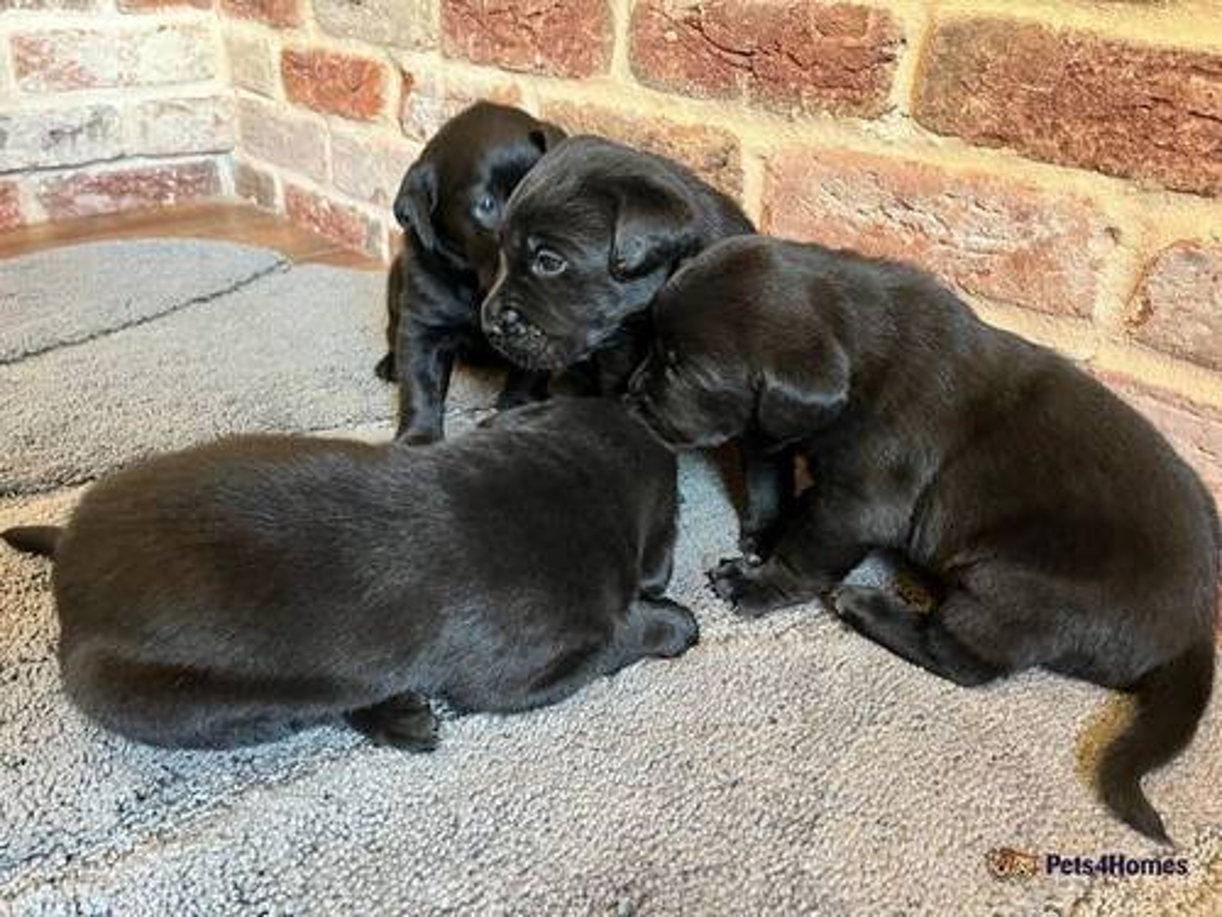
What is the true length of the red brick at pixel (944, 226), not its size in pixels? 19.5 cm
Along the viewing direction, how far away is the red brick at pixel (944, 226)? 100.0 cm
